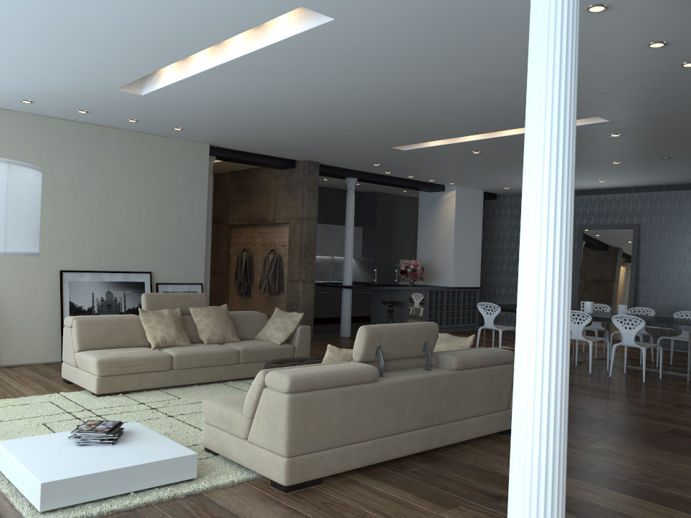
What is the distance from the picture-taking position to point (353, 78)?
560 centimetres

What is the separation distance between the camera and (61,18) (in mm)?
4394

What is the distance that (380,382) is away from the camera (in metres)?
4.25

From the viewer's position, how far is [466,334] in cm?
1282

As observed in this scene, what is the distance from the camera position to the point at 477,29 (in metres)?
4.32

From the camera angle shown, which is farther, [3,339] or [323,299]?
[323,299]

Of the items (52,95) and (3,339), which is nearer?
(52,95)

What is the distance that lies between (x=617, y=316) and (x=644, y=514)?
4.98 meters

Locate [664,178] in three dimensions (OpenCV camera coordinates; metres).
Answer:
(5.45, -1.37, 10.90)

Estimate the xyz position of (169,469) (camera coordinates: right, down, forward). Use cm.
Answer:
(-104, 124, 374)

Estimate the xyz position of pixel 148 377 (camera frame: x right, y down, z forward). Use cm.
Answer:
(-194, 118, 626)

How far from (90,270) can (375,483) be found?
5.45 m

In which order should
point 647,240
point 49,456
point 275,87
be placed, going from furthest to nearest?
point 647,240
point 275,87
point 49,456

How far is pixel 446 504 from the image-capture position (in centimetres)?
368

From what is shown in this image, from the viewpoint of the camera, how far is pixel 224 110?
7018 mm

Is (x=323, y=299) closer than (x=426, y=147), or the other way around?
(x=426, y=147)

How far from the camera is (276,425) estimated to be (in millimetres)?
3800

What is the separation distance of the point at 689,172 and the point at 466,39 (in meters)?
7.23

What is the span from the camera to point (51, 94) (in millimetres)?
6585

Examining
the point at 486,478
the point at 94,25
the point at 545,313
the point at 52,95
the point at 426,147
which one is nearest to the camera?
the point at 545,313

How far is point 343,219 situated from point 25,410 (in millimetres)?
9745

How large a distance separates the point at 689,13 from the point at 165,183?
6626 mm

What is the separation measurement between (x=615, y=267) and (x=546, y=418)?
11115 mm
